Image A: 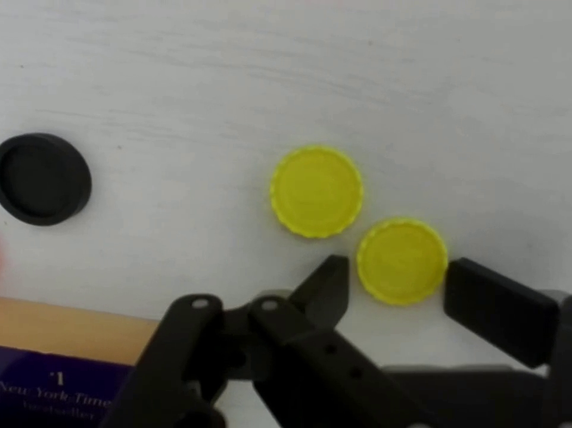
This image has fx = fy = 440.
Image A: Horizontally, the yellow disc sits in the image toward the right.
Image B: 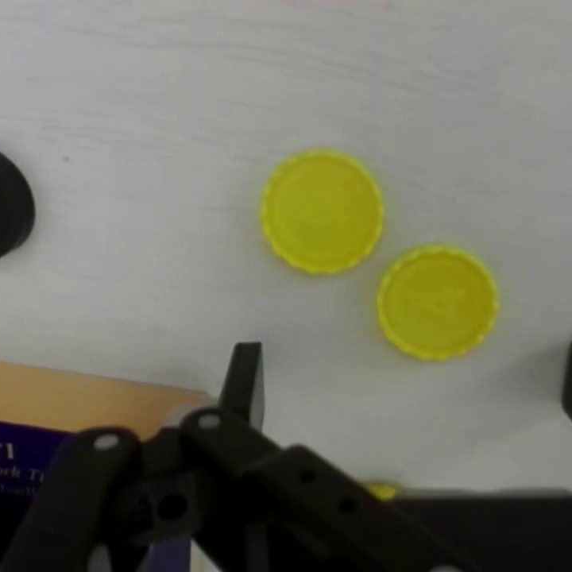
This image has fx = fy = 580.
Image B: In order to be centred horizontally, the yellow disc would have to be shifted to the left.
